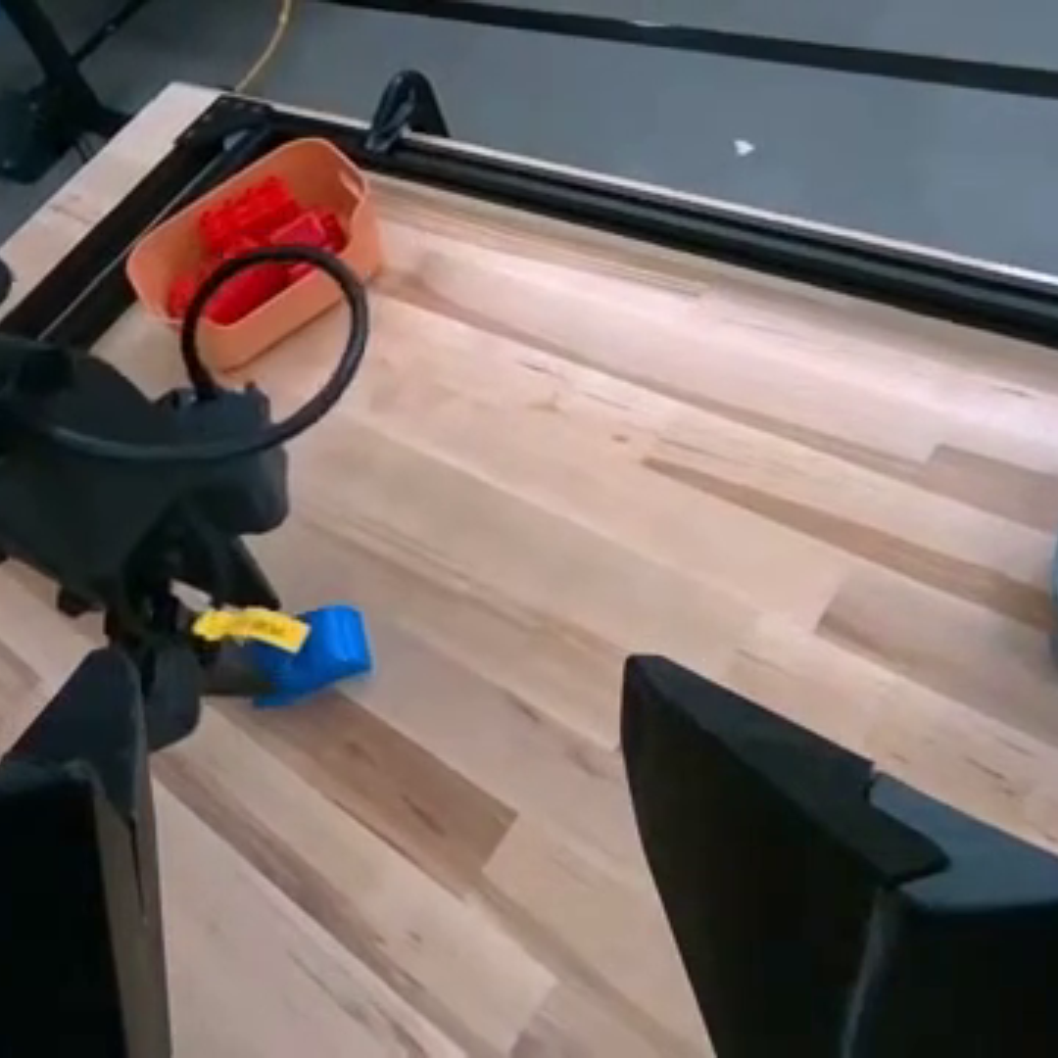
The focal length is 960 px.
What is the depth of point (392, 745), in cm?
44.7
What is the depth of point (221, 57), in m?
2.621
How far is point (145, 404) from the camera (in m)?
0.283
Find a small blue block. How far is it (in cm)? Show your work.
Position in the image: (333, 659)
Opposite edges: (263, 672), (363, 631)
Apparent size = √((363 − 263)² + (672 − 631)²) = 108 px
True size ≈ 5.1 cm
Distance from the camera = focal length × true size / apparent size = 960 × 5.1 / 108 = 45.3 cm
